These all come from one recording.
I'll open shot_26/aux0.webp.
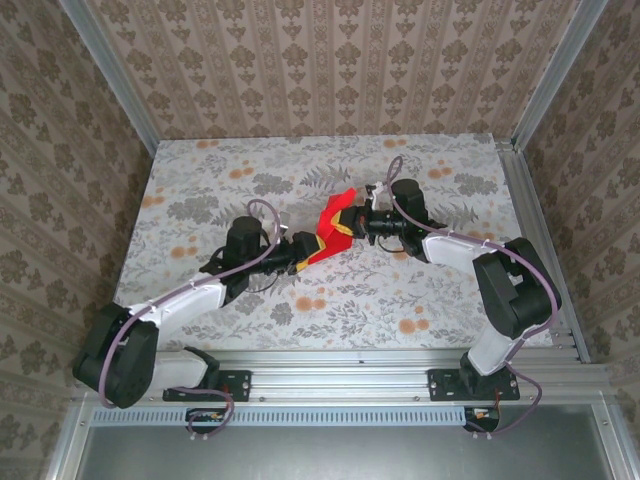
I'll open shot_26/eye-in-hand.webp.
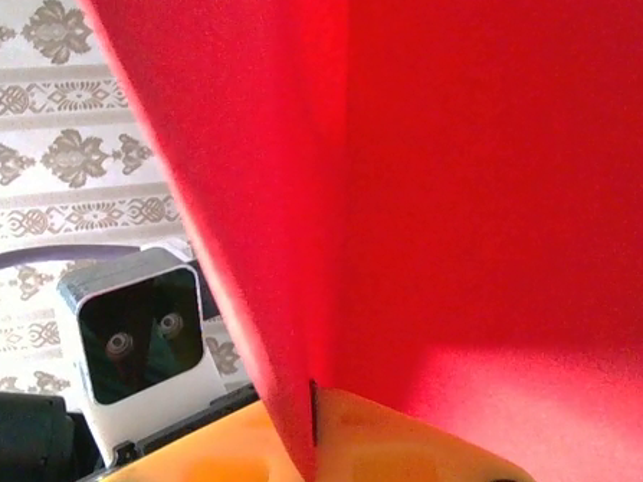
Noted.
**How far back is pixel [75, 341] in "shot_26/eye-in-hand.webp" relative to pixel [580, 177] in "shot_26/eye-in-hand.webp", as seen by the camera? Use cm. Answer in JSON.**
{"estimate_cm": 7.1}

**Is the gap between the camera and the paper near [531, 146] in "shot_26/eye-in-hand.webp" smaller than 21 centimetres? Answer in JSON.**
{"estimate": true}

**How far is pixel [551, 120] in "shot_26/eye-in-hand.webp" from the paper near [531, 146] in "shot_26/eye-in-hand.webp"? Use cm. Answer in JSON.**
{"estimate_cm": 0.6}

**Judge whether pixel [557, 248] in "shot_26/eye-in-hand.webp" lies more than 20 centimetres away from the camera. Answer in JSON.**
{"estimate": false}

